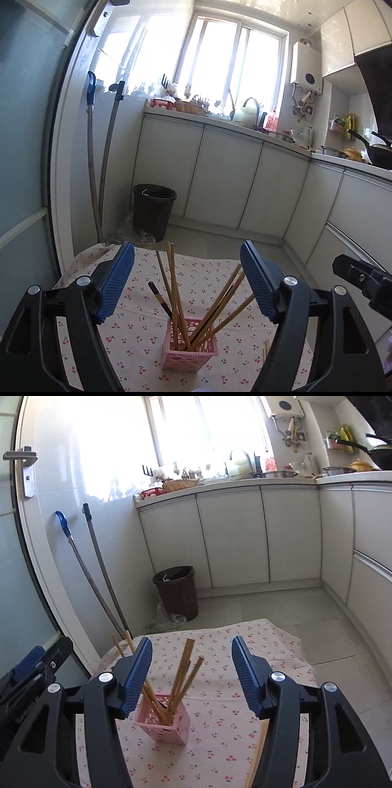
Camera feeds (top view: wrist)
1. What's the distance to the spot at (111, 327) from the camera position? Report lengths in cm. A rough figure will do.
About 27 cm
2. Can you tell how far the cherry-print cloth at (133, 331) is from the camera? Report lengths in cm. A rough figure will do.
About 28 cm
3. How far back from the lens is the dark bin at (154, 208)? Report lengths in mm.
About 977 mm
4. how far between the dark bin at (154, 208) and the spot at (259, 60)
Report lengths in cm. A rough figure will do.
About 186 cm
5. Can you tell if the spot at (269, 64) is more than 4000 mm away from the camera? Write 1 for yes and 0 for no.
0
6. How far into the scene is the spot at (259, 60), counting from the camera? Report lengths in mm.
About 1522 mm
